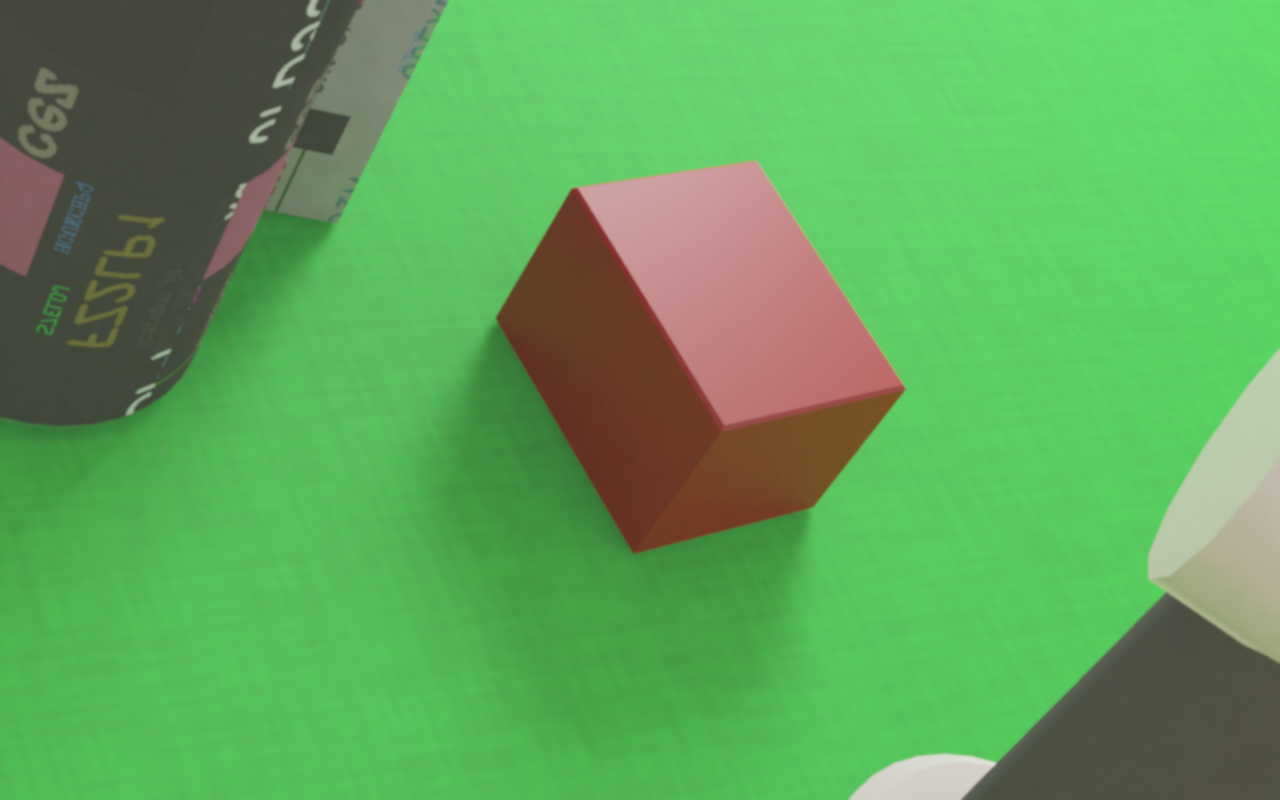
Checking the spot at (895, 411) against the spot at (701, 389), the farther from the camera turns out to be the spot at (895, 411).
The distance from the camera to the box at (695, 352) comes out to 19.9 inches.
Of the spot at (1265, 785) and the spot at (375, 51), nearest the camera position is the spot at (1265, 785).
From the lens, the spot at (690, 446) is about 19.8 inches away.
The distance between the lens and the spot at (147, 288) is 17.9 inches.
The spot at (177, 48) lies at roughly 16.1 inches from the camera.
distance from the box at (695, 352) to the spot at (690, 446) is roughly 0.7 inches
